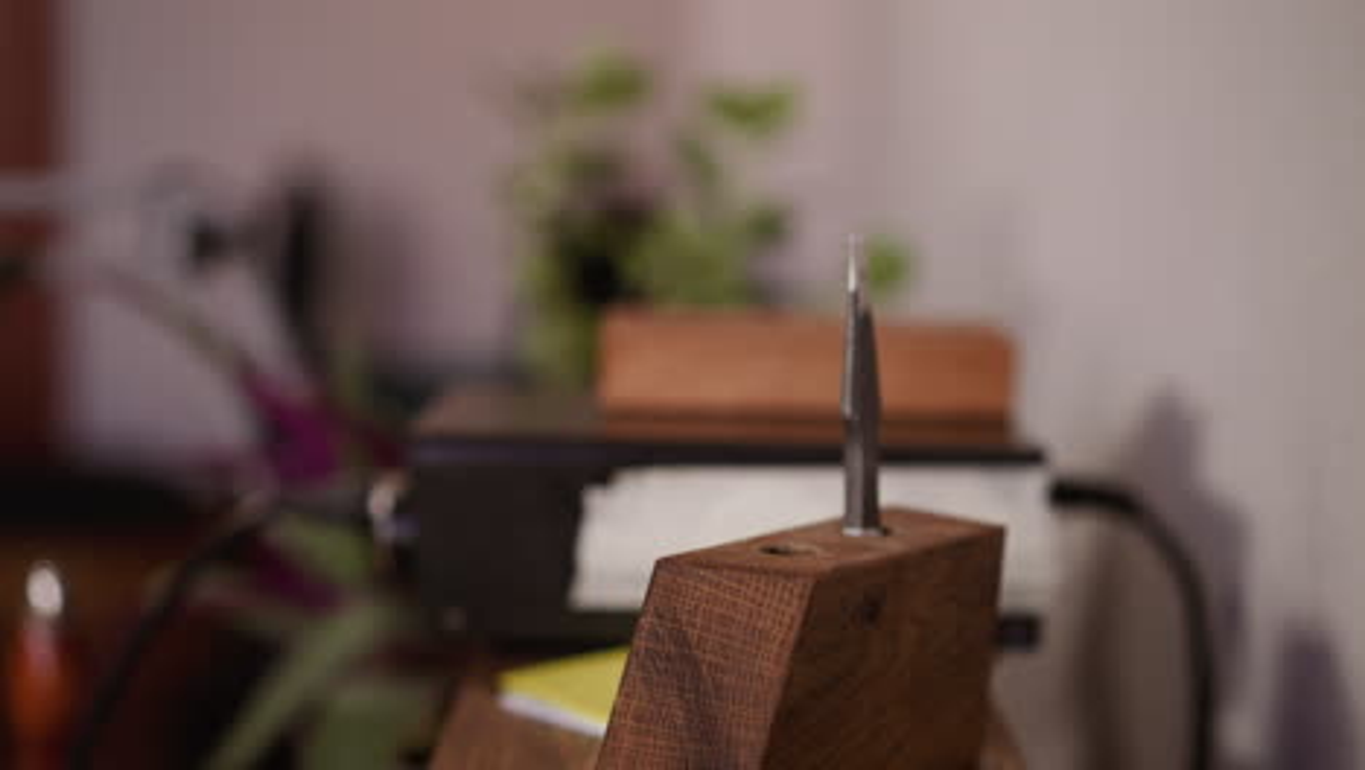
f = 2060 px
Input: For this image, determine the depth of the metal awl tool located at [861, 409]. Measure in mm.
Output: Maybe 612 mm.
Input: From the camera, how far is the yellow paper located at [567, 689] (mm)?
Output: Roughly 690 mm.
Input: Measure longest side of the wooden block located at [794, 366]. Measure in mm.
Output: My estimate is 158 mm.
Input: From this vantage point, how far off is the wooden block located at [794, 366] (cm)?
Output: 78.4 cm or so.
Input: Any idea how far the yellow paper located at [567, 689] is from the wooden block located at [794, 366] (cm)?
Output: My estimate is 16.6 cm.
